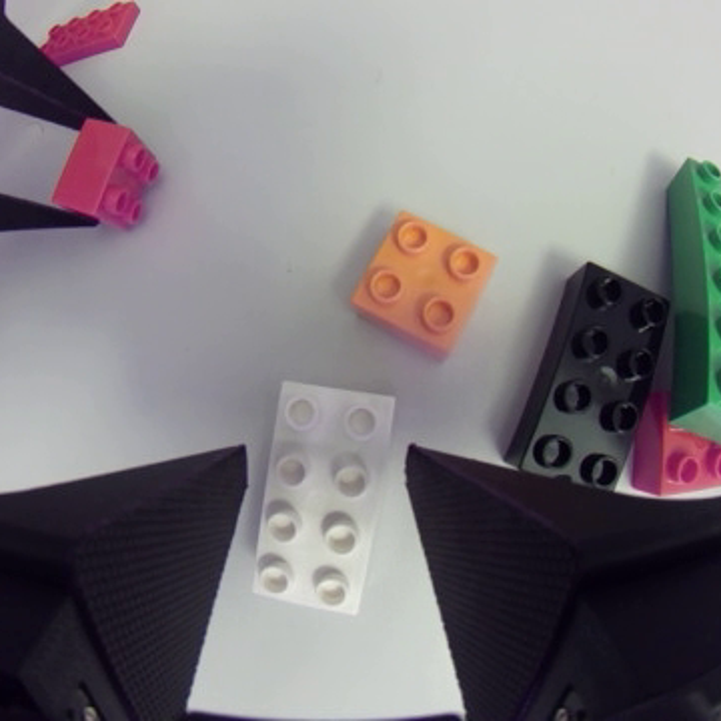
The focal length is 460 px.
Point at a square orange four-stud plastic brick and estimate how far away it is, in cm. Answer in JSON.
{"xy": [425, 281], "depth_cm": 12.2}
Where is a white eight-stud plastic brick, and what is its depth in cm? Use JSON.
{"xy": [319, 497], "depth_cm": 13.8}
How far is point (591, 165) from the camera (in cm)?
14.0
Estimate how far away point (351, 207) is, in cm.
15.0
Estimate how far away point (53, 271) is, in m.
0.167
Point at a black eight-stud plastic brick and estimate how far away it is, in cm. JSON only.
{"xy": [589, 371], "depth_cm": 11.2}
